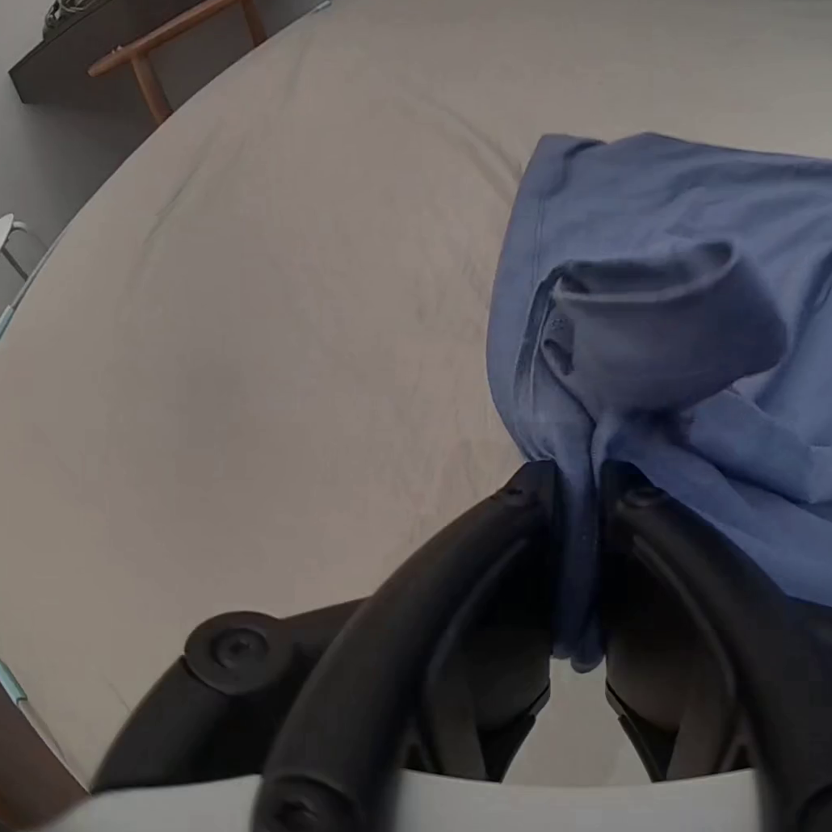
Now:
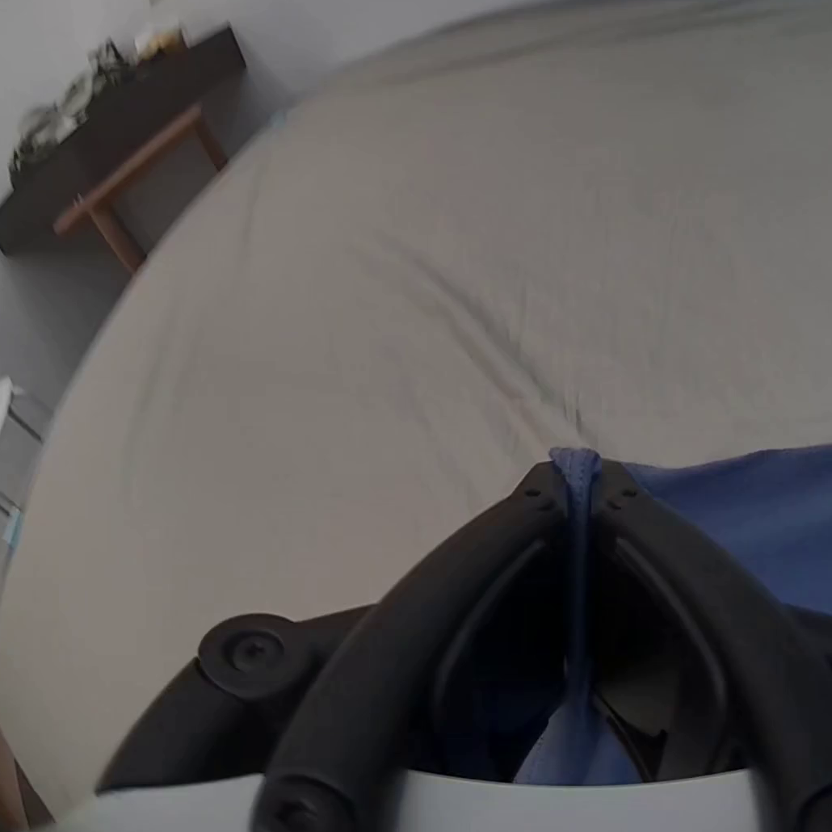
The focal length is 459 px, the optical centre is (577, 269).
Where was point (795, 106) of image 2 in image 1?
[795, 67]
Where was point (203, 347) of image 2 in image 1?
[242, 165]
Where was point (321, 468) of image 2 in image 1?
[346, 248]
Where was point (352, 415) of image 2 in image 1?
[381, 213]
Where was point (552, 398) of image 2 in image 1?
[552, 215]
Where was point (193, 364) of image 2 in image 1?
[229, 178]
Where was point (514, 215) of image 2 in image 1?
[541, 96]
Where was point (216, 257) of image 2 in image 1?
[258, 103]
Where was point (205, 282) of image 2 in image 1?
[247, 120]
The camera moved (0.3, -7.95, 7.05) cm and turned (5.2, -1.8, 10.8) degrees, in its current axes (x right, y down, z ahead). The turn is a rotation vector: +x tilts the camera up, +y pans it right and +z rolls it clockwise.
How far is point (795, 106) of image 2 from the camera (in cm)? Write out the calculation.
Match in image 1: (795, 67)
Lens distortion: too large to triangulate
Depth by eye ≈ 46.0 cm
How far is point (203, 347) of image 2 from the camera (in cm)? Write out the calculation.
Match in image 1: (242, 165)
Lens distortion: too large to triangulate
Depth by eye ≈ 33.5 cm
